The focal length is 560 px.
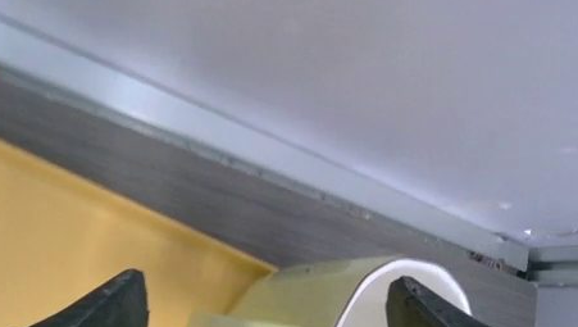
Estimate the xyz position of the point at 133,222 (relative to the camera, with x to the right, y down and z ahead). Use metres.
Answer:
(-0.077, 0.030, 0.273)

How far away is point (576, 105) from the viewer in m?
0.25

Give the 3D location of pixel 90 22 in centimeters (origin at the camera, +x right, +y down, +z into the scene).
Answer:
(-9.2, -6.4, 26.0)

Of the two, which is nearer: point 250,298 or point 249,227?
point 250,298

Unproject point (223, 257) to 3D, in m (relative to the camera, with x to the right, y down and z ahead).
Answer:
(-0.035, 0.051, 0.296)

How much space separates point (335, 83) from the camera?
0.27 metres

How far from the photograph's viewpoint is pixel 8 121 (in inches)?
9.90

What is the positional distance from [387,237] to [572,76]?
175mm

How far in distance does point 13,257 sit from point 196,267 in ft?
0.29

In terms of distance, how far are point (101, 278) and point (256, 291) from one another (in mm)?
76

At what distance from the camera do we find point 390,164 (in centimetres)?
36.2

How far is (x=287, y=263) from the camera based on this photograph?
0.32 metres

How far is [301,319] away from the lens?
21.2 cm

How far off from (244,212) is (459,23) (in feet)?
0.51

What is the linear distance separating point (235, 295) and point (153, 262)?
0.05 meters

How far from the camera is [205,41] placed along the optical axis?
0.846 ft

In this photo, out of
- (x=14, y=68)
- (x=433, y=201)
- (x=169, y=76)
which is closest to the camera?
(x=14, y=68)

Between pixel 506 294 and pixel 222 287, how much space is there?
25.6 centimetres

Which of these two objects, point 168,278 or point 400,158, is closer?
point 168,278

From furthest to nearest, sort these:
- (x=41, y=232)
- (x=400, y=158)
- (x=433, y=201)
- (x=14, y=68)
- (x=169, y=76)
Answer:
(x=433, y=201)
(x=400, y=158)
(x=169, y=76)
(x=14, y=68)
(x=41, y=232)

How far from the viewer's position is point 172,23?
0.25m

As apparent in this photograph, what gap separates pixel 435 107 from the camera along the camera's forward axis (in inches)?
10.94

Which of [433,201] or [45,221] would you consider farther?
[433,201]
